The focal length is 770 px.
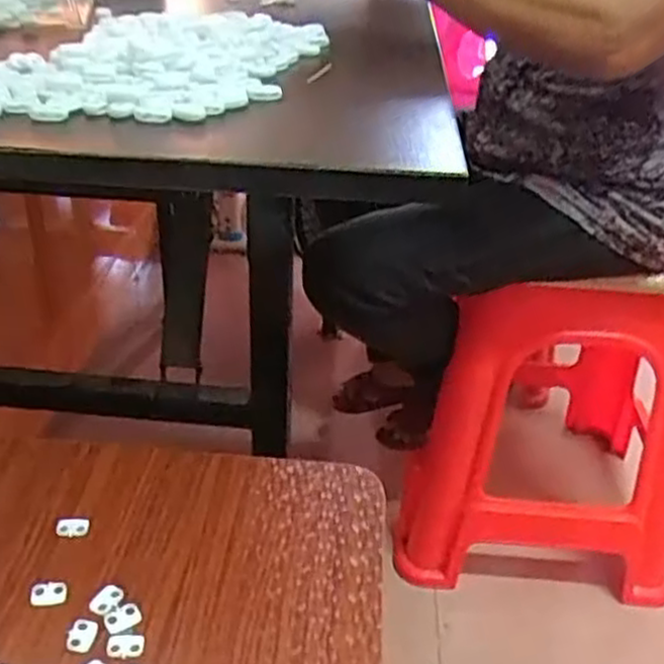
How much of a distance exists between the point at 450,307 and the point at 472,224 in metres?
0.095

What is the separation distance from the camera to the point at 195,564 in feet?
1.478

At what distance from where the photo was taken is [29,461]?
515mm

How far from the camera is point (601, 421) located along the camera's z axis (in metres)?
1.364

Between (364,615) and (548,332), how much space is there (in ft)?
1.873

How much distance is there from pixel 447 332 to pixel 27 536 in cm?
59.3

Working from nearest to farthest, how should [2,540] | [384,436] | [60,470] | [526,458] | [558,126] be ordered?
[2,540], [60,470], [558,126], [384,436], [526,458]

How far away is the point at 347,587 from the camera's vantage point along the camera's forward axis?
44.3 cm

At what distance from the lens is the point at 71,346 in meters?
1.560

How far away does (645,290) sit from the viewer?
89.5cm

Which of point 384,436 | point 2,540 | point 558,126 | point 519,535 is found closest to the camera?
point 2,540

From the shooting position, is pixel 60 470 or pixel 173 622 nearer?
pixel 173 622

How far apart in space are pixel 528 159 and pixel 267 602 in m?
0.600

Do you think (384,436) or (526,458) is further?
(526,458)

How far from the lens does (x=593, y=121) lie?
0.822 m

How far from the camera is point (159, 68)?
516mm

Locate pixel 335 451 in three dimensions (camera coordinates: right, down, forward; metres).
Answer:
(0.005, 0.209, 1.347)

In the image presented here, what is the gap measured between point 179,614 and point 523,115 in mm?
670

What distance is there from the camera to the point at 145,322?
160.6 centimetres

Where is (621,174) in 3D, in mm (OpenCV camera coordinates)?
(298, -162, 813)

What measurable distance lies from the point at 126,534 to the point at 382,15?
0.610 metres

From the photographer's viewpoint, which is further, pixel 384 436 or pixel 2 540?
pixel 384 436

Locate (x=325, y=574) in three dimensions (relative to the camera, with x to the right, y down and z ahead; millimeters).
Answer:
(-4, 143, 450)
